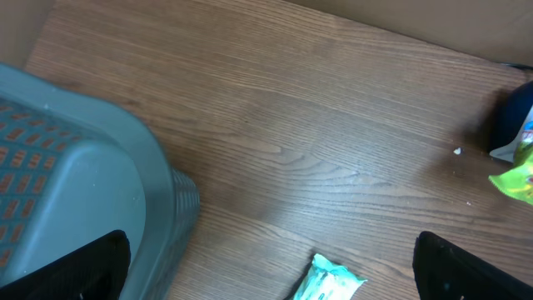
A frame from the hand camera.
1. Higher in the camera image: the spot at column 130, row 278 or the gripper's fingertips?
The gripper's fingertips
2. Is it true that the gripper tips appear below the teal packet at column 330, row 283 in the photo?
No
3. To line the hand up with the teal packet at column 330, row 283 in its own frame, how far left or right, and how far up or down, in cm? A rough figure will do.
9 centimeters to the right / 27 centimeters down
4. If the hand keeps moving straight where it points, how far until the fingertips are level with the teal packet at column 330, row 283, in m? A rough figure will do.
Around 0.19 meters
